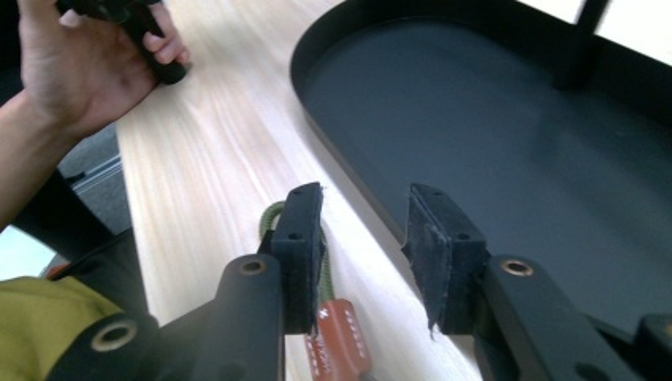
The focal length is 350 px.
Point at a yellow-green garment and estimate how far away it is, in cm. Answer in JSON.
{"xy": [49, 310], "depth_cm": 24.4}
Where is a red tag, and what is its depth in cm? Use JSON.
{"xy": [336, 348], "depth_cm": 14.8}
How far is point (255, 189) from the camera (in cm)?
21.8
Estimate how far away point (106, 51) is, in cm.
26.6
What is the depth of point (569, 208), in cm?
17.0
